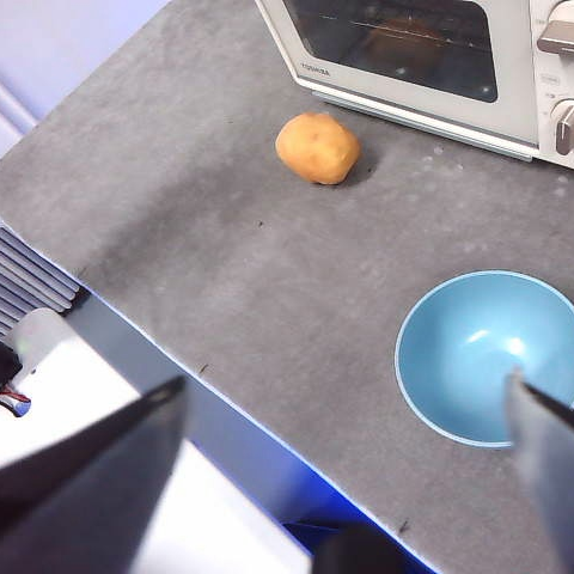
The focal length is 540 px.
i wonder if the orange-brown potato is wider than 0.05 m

Yes.

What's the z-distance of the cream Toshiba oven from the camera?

It's roughly 0.410 m from the lens.

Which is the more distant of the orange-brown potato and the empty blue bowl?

The orange-brown potato is more distant.

